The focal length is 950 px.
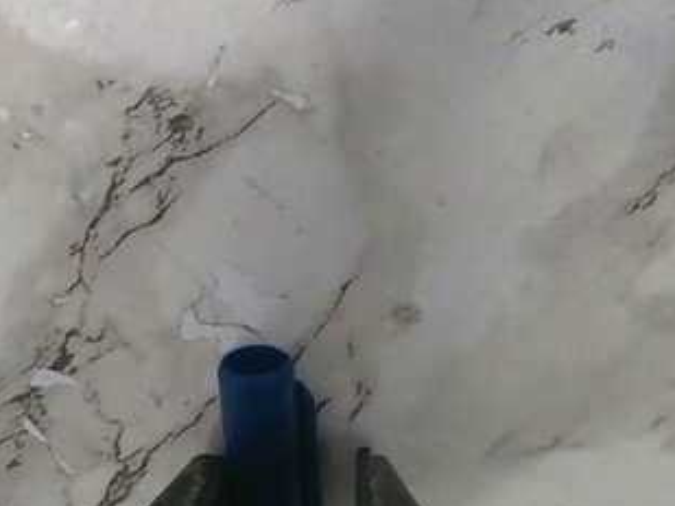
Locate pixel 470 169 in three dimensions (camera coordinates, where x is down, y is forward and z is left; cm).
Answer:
(-1.1, 13.1, -1.8)

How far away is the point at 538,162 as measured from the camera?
131 mm

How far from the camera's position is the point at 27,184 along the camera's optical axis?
129 millimetres

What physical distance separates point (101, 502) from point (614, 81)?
0.100 m

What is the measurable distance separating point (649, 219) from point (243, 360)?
0.061m

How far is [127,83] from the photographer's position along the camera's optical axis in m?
0.125

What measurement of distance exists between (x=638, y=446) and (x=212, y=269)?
74 millimetres

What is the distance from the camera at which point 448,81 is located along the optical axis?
12.7 cm

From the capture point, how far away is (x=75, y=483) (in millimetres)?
148

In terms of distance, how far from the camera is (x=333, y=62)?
0.125 metres

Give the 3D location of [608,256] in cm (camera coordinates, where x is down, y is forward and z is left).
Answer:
(0.1, 13.7, -3.9)

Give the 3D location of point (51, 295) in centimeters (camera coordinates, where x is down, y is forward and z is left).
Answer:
(0.6, 13.6, 4.1)

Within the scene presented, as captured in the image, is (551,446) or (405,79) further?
(551,446)

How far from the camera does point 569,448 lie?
5.89 inches

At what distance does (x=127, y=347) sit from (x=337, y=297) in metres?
0.032

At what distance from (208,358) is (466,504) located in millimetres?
50

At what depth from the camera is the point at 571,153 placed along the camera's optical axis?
0.430 ft

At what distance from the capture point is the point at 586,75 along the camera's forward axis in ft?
0.416

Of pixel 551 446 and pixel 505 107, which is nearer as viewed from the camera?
pixel 505 107

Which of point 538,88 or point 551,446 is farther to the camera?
point 551,446
